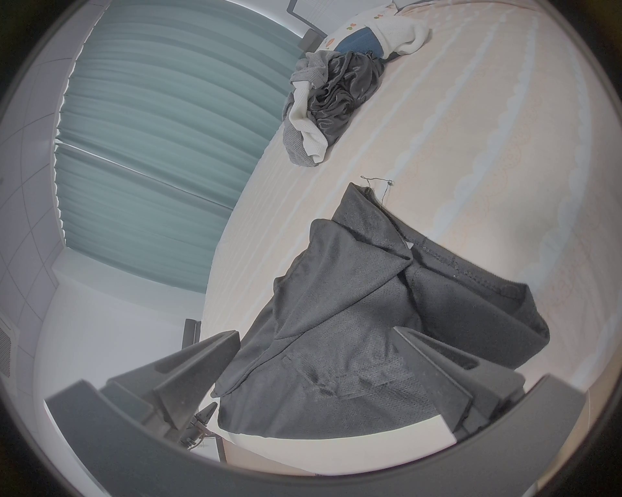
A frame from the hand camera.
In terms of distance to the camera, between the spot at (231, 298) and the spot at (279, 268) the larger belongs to the spot at (231, 298).
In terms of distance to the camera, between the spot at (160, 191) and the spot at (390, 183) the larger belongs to the spot at (160, 191).
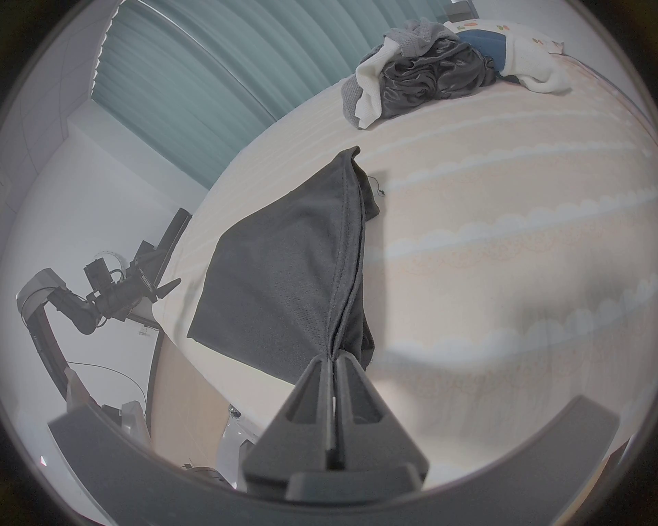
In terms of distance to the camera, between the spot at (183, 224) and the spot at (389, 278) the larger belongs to the spot at (183, 224).
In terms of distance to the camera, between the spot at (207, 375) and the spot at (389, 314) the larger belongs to the spot at (207, 375).
